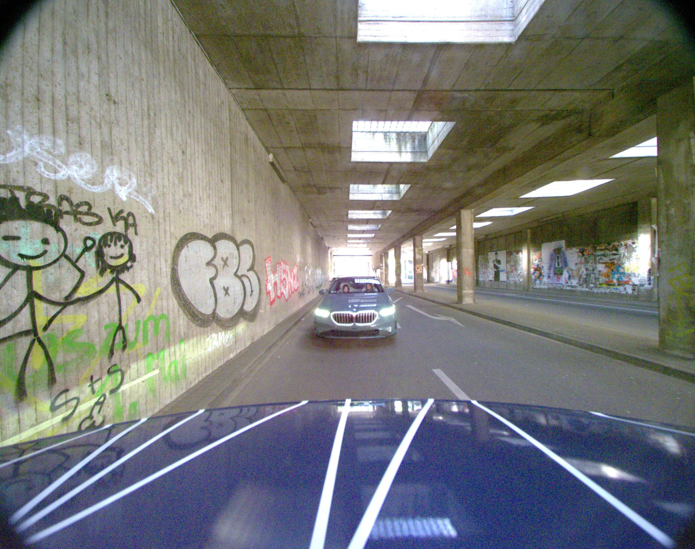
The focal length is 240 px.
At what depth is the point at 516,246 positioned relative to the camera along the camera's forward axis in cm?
1917

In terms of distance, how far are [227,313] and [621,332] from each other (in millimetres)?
9355

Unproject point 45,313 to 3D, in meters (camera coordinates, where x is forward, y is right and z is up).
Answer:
(1.73, -2.15, -0.26)

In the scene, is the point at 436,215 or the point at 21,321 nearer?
the point at 21,321

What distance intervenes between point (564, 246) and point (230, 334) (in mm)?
18834

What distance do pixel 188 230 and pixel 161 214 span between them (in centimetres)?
50

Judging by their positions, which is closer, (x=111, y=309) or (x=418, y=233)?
(x=111, y=309)

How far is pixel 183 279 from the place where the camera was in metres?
3.20

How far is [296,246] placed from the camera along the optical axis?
10675 mm

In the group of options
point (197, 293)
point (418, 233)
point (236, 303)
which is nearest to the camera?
point (197, 293)

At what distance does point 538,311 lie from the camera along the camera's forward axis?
956 cm

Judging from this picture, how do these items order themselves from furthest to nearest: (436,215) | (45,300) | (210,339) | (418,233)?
(418,233), (436,215), (210,339), (45,300)

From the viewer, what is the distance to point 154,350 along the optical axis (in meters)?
2.69

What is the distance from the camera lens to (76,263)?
1914 mm

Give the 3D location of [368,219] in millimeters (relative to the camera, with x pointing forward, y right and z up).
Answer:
(14826, 1190, 3504)

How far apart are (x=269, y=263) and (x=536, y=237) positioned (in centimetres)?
1868

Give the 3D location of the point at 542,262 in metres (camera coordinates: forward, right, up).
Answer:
(16.67, 13.20, 1.02)

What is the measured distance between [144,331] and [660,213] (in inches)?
287

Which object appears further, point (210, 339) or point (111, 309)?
point (210, 339)

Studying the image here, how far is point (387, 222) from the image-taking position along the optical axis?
50.4 feet

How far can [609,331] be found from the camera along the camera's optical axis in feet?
20.6

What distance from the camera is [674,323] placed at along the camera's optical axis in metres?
3.70

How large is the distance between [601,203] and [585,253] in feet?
8.72
